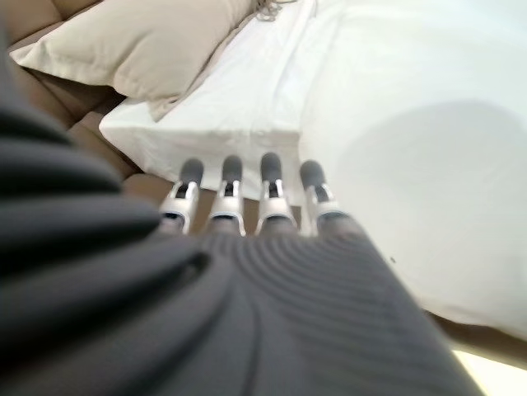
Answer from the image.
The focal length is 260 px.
Q: Find the distance between pixel <20, 50> and the camera. In cm, please. Use a full sentence.
A: Pixel <20, 50> appears at a camera distance of 51.9 cm.
Q: Between pixel <218, 129> and pixel <485, 326>, what's the distance (cm)? Use a full sentence.
A: A straight line from pixel <218, 129> to pixel <485, 326> would be 36.9 cm long.
Q: Between pixel <485, 326> and pixel <239, 136>, which is further from where the shot was taken? Use a full sentence.
A: Of the pair pixel <239, 136> and pixel <485, 326>, the one farther out is pixel <239, 136>.
Q: Distance, pixel <20, 50> to pixel <203, 129> (cm)? Use a full sentence.
A: Pixel <203, 129> lies at a distance from pixel <20, 50> of about 42.3 cm.
Q: What distance is there between pixel <504, 311> and pixel <148, 181> (cm)? Use a full sentence.
A: Taking depth into account, pixel <504, 311> and pixel <148, 181> are 54.1 cm apart.
